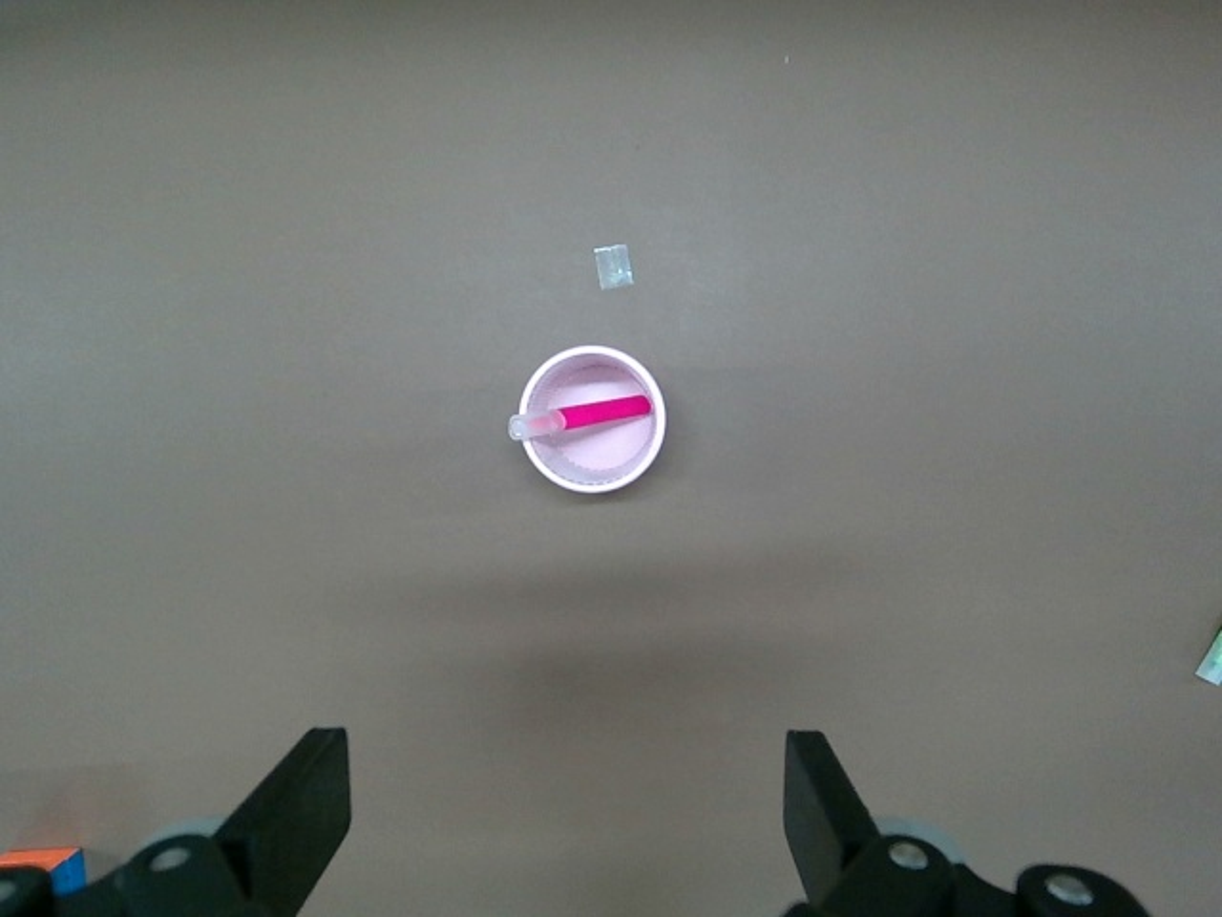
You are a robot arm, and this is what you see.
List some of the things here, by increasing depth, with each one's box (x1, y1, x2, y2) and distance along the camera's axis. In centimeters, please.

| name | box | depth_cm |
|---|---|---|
| pink marker | [508, 395, 651, 441] | 48.5 |
| clear tape piece | [594, 245, 634, 290] | 53.7 |
| white plastic cup | [519, 346, 666, 493] | 54.4 |

